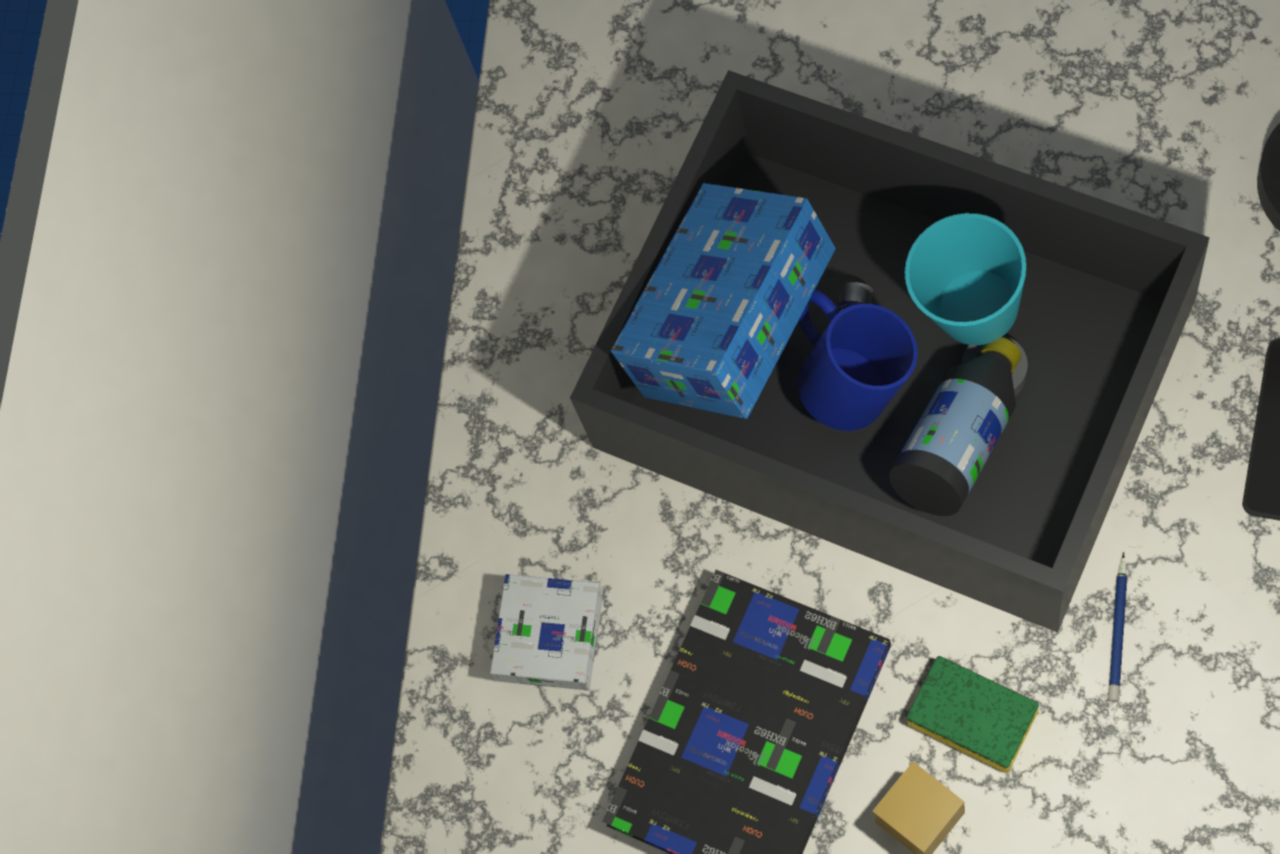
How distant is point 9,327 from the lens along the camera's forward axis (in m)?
1.387

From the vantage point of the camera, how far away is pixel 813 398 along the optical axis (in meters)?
1.863

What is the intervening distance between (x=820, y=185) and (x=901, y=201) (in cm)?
7.2

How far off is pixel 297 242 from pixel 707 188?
33.3 cm

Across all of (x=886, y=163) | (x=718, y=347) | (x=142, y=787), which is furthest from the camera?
(x=886, y=163)

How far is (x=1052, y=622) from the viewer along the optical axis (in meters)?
1.818

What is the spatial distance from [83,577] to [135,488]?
0.099m

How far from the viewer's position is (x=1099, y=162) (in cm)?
196.5

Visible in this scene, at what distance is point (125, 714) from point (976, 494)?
27.14 inches

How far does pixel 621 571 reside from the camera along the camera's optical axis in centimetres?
190.3

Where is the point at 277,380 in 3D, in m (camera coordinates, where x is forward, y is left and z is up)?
(1.880, 0.286, 0.037)

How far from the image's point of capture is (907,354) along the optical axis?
184.7 cm

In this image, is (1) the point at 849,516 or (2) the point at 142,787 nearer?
(2) the point at 142,787

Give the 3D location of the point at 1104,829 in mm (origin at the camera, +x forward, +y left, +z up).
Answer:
(1786, -348, -301)

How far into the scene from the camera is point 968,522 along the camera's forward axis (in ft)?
6.152

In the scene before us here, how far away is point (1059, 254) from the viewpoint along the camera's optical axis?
1.920 m

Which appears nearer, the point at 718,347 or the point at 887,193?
the point at 718,347
